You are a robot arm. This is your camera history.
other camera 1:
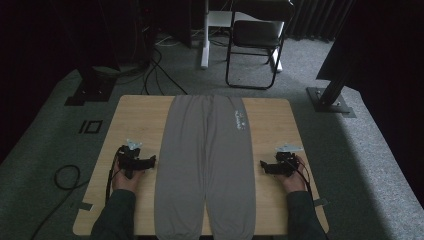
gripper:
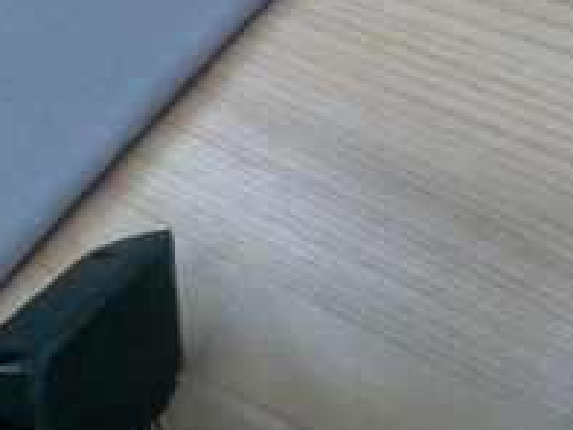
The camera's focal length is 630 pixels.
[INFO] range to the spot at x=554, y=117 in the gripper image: 12cm.
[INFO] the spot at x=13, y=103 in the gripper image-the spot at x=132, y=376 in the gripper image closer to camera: The spot at x=132, y=376 in the gripper image.
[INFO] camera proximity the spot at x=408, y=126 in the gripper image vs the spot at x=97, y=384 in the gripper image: The spot at x=97, y=384 in the gripper image.
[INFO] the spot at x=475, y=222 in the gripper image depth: 11cm.
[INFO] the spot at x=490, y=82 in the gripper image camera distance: 12cm.
